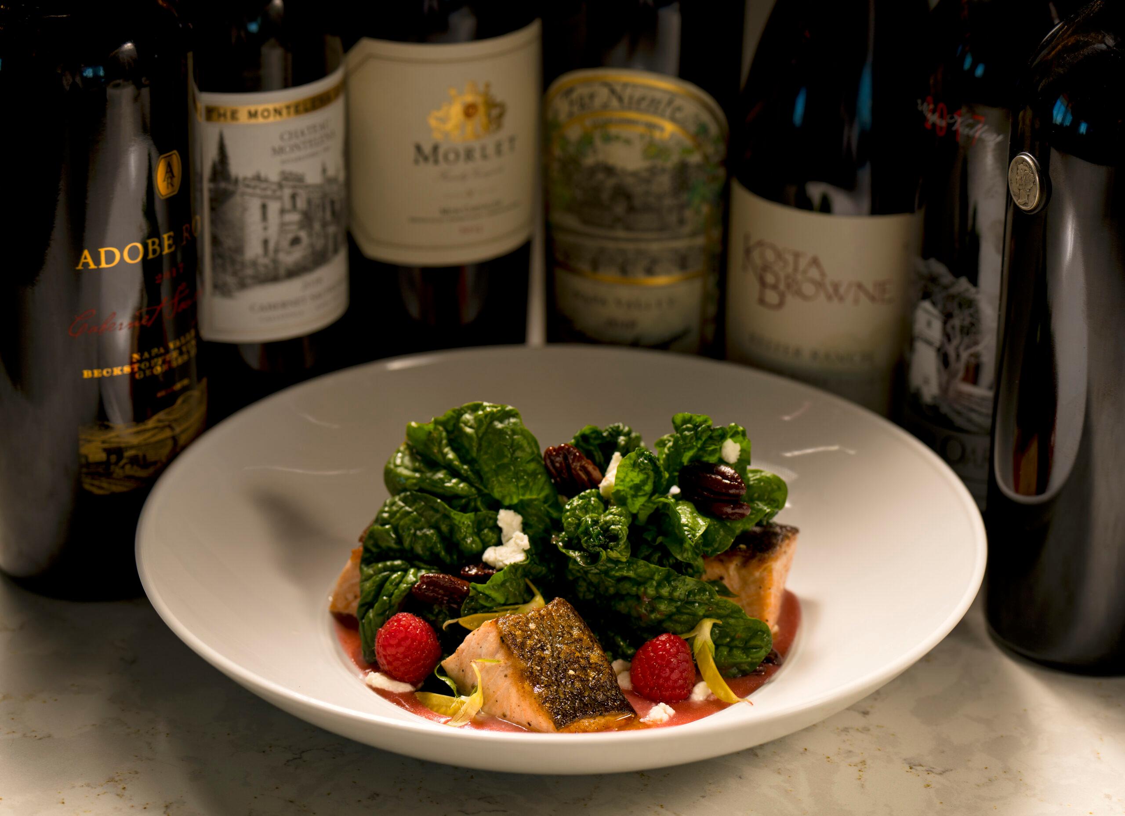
longest dimension the white shallow bowl located at (325, 489)

Around 29.7 centimeters long.

Is the seared salmon fillet located at (541, 672)'s width bigger than 5.6 centimeters? Yes or no?

No.

When you look at this picture and think about how far things are from the camera, which would you say is nearer, the seared salmon fillet located at (541, 672) or the white shallow bowl located at (325, 489)?

I'd say the seared salmon fillet.

width of the raspberry located at (408, 648)?

Somewhere near 2.1 centimeters.

Find the distance between the raspberry located at (408, 648) and the camera.

About 62.8 centimeters from the camera.

